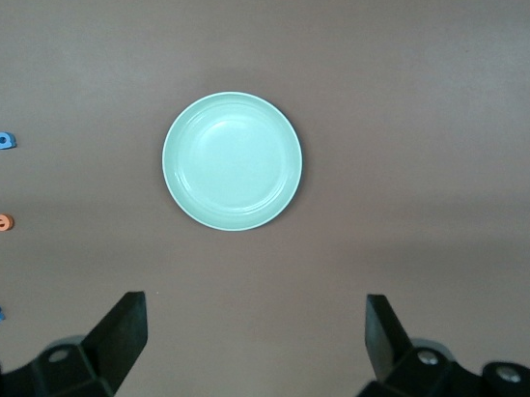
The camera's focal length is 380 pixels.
Query: For the next grasp on the blue plate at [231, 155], shift left or shift right?
A) right
B) left
Result: B
Query: How far is the blue plate from me, looking through this camera?
A) 266 millimetres
B) 547 millimetres
C) 1127 millimetres
D) 129 millimetres
Result: B
Query: In the wrist cam, what up/down offset separates the end effector's pointing axis from the blue plate?
A) up 32 millimetres
B) down 32 millimetres
Result: A
